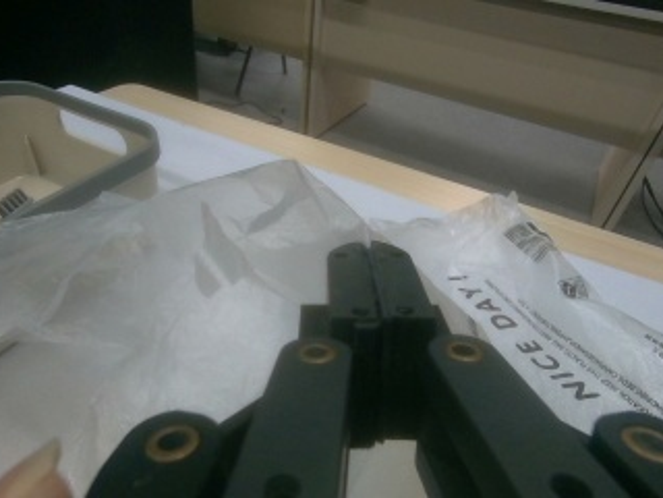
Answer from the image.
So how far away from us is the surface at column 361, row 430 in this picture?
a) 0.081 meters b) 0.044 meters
a
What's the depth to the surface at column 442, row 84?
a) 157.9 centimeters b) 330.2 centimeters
a
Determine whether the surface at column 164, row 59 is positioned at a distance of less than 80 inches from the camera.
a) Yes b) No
a
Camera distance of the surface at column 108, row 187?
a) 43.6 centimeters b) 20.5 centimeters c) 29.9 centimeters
c
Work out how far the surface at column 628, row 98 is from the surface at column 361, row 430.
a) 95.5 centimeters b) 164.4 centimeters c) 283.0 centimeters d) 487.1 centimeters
b
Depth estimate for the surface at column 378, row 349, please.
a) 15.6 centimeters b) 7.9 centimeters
b
